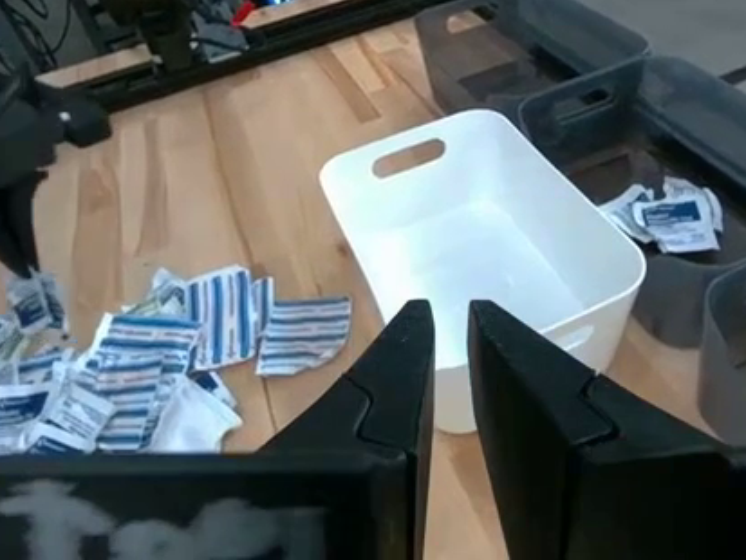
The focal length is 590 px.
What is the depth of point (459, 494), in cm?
30.7
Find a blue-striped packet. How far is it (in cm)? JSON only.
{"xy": [307, 327], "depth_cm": 40.3}
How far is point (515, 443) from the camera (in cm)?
7.9
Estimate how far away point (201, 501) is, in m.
0.033
